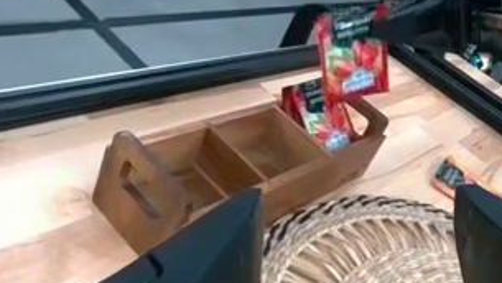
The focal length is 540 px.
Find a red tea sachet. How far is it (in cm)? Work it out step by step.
Location: (353, 55)
Edges: (350, 8), (360, 95)
Apparent size = sqrt((360 - 350)^2 + (95 - 8)^2) = 88 px
True size ≈ 6.9 cm
Distance from the camera = focal length * true size / apparent size = 540 * 6.9 / 88 = 42.3 cm
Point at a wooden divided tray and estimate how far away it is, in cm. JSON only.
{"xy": [170, 175], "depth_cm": 31.4}
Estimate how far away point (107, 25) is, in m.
2.205
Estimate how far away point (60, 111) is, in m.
0.402
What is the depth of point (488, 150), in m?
0.672
